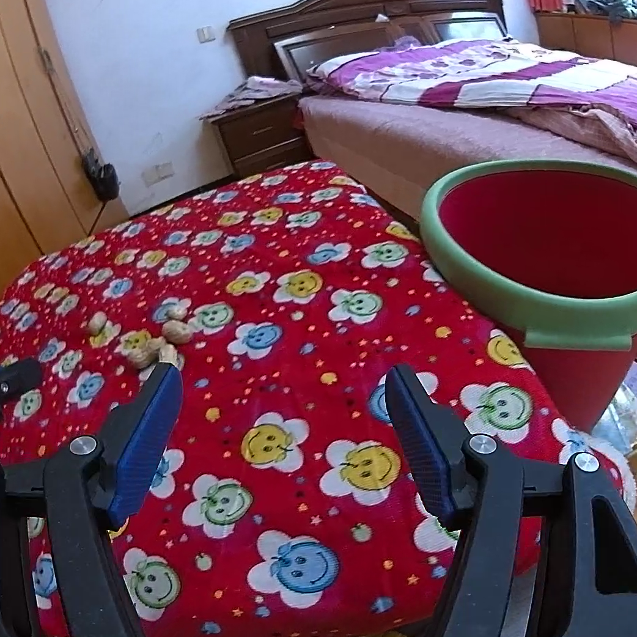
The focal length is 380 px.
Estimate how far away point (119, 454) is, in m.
0.071
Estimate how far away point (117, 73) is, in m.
1.689
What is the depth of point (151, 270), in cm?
40.8
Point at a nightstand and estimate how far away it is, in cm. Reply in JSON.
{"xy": [259, 135], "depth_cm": 175.6}
